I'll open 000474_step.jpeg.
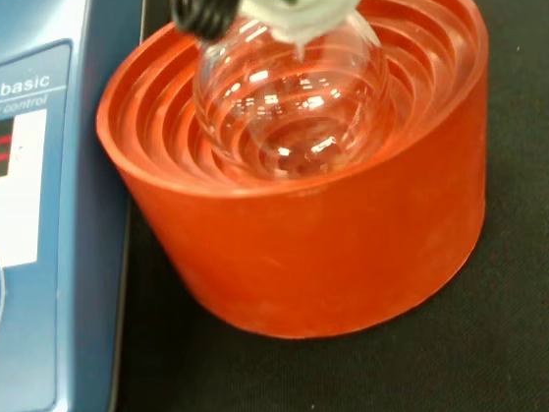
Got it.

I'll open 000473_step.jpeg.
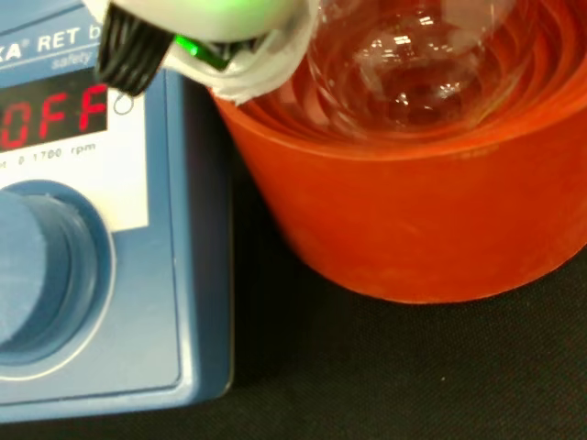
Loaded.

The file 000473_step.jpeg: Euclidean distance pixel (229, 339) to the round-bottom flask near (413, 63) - 7.2 centimeters
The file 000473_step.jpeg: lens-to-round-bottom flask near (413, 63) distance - 12.3 centimeters
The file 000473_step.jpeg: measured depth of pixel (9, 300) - 10.1 centimeters
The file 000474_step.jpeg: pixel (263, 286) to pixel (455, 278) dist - 5.0 centimeters
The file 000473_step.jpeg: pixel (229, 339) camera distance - 11.9 centimeters
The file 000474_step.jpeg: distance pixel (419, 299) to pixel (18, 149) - 10.3 centimeters
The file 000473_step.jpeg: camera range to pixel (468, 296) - 12.5 centimeters
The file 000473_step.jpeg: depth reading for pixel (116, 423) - 13.2 centimeters
